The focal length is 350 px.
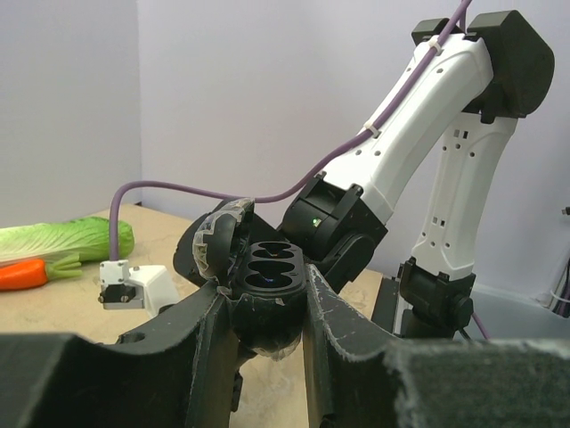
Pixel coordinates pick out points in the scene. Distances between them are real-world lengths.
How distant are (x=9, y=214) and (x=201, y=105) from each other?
463 millimetres

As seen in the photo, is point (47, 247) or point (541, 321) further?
point (541, 321)

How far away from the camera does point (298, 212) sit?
0.311 meters

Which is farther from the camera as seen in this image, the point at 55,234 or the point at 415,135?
the point at 55,234

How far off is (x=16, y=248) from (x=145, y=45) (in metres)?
0.584

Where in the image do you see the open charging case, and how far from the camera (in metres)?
(272, 268), 0.127 metres

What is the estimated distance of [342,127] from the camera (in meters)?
0.745

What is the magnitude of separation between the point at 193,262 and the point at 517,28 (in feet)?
1.093

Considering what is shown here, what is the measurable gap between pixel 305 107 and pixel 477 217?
464mm

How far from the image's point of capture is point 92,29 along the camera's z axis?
0.740 m

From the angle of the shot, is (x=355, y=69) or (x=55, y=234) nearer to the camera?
(x=55, y=234)

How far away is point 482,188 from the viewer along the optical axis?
398 mm

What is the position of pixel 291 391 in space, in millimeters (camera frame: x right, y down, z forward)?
(1, 213, 420)

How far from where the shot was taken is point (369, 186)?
0.288m

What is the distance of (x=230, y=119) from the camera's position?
0.835 m

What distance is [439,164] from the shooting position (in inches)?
16.24

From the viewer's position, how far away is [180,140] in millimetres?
904

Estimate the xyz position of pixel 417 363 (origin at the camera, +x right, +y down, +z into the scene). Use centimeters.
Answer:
(1.2, 1.4, 3.3)
